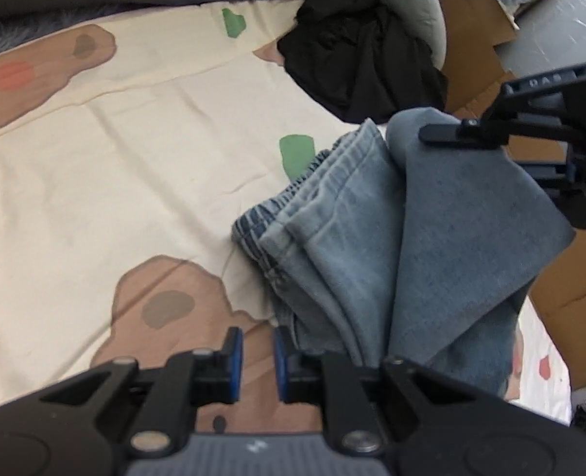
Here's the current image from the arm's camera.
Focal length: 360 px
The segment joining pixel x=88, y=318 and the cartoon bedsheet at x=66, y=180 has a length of 9.4 cm.
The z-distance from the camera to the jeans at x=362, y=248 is 23.1 cm.
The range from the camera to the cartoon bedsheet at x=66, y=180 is 20.1 cm.
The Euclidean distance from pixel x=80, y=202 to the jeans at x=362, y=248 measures 18.6 cm.
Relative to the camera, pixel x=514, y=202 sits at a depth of 18.5 cm.
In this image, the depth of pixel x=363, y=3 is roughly 43.3 cm.
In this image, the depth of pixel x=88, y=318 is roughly 17.6 cm.
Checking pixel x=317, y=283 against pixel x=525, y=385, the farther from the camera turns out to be pixel x=525, y=385.
